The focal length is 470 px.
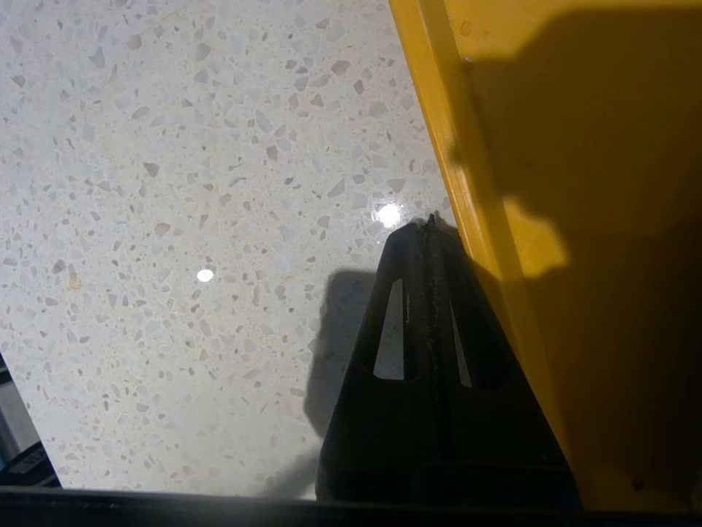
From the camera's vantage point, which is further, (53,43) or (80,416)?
(80,416)

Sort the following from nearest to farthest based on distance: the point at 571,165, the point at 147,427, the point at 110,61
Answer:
the point at 571,165 → the point at 110,61 → the point at 147,427

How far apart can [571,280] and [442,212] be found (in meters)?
0.04

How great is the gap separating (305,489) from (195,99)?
0.403 feet

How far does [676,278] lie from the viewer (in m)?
0.11

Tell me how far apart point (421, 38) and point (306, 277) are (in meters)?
0.07

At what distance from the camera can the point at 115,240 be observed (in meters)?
0.15

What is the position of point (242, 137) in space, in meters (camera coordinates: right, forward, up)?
(-0.030, 0.134, 0.035)

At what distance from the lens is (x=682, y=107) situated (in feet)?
0.35

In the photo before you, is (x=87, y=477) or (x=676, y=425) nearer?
(x=676, y=425)

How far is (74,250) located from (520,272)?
13.6cm

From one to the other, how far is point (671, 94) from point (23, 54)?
17.8 centimetres

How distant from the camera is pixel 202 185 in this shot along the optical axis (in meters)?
0.14

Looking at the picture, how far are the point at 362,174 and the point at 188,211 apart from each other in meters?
0.05

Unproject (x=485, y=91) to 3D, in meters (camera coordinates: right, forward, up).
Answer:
(0.033, 0.115, 0.042)

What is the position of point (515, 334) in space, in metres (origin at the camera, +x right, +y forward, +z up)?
(0.042, 0.117, -0.018)

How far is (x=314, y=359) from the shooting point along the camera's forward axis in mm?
142

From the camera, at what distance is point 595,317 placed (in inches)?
4.68

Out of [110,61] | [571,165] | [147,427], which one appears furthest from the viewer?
[147,427]

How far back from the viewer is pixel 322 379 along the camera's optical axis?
0.467 ft

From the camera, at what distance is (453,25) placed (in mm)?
114

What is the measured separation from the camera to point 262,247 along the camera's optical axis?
0.455ft
